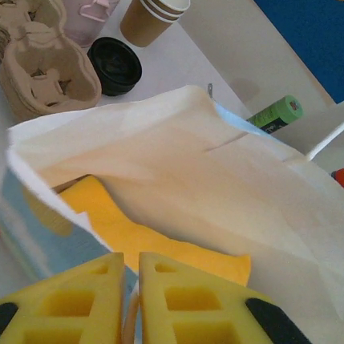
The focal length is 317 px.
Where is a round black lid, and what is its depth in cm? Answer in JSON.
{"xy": [116, 66], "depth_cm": 50.7}
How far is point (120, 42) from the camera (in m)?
0.509
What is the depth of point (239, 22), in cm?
69.1
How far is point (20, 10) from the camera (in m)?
0.421
